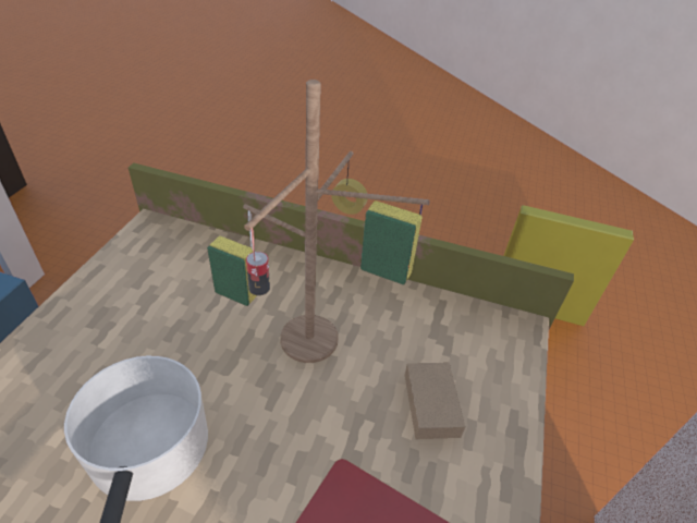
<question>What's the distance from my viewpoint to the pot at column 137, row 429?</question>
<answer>Depth: 76.2 centimeters.</answer>
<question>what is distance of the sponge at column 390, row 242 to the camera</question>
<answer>Around 64.8 centimeters.</answer>
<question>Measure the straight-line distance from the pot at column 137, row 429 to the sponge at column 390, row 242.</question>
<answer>My estimate is 46.8 centimeters.</answer>
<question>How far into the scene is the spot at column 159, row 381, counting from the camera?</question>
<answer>Maybe 78.7 centimeters.</answer>
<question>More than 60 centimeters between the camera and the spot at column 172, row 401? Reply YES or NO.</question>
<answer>YES</answer>
